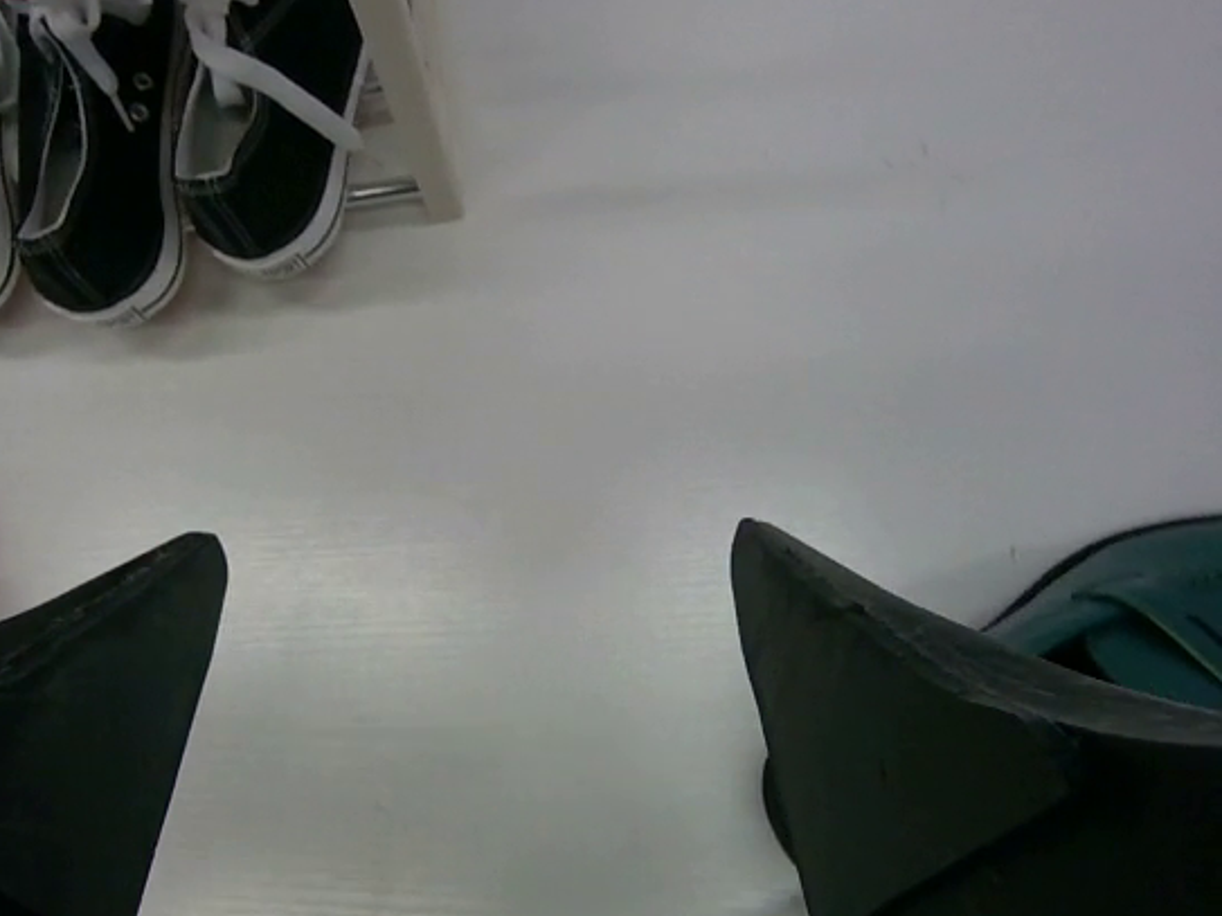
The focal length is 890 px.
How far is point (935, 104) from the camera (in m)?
0.426
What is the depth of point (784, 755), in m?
0.124
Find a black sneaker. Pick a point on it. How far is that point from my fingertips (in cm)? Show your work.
Where the fingertips would meet: pixel (475, 549), depth: about 14.9 cm
Black sneaker: pixel (268, 140), depth: about 35.2 cm
Ahead = object depth - fingertip depth = 35.2 - 14.9 = 20.3 cm
Right of the fingertips: about -8.9 cm
Down from the fingertips: about -13.6 cm
Total distance = sqrt(ahead^2 + right^2 + down^2) = sqrt(20.3^2 + (-8.9)^2 + (-13.6)^2) = 26.0 cm
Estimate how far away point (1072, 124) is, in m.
0.416
